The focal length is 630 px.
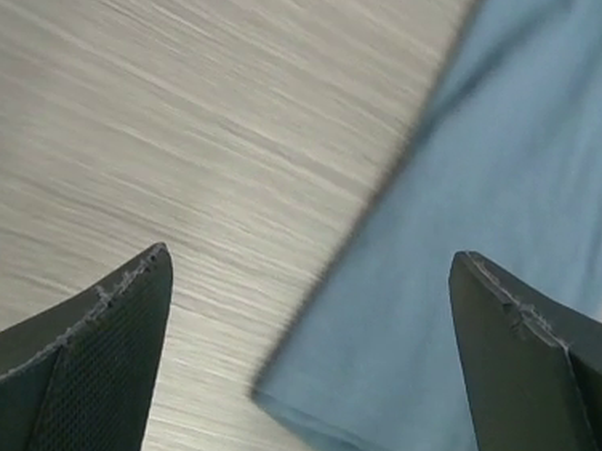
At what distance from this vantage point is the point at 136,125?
0.321 metres

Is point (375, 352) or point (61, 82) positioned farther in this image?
point (375, 352)

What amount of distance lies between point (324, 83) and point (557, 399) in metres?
0.293

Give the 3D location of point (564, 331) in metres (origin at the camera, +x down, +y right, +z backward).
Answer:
(0.016, 0.039, -0.092)

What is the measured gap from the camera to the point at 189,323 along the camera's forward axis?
334 mm

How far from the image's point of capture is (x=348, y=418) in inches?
14.45

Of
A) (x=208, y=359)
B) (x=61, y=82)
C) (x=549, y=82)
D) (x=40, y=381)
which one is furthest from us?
(x=549, y=82)

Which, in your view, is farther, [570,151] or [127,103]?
[570,151]

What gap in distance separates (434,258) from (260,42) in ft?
0.543

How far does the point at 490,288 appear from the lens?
0.114 metres

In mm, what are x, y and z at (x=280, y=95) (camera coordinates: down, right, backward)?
(-73, -11, -347)

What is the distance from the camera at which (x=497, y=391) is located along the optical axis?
11.1cm

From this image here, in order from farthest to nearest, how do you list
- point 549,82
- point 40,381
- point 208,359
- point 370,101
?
point 549,82
point 370,101
point 208,359
point 40,381

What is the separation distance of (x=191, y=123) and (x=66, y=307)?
0.770 feet

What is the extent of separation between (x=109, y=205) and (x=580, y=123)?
1.021 ft

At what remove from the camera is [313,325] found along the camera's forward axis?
356 millimetres

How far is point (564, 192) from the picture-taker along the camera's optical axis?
418mm

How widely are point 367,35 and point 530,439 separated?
0.307 meters

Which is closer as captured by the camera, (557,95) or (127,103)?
(127,103)

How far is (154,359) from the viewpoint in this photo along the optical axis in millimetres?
133

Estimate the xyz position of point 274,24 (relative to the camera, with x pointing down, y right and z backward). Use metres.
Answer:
(-0.112, -0.015, -0.345)

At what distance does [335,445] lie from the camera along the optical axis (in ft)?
1.199

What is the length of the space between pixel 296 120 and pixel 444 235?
0.385 feet
